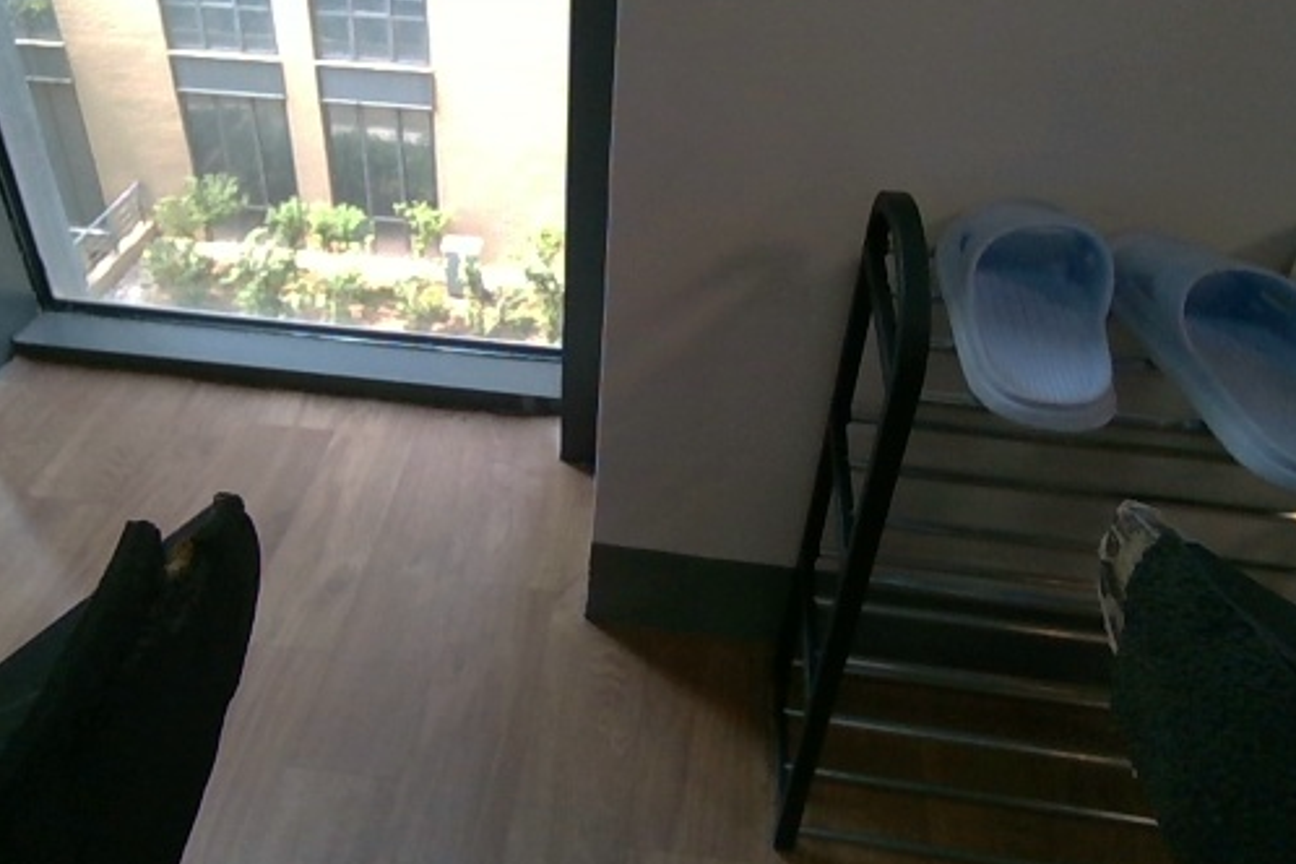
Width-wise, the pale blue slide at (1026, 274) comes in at 8.5 cm.
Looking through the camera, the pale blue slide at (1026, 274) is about 61.6 cm away.
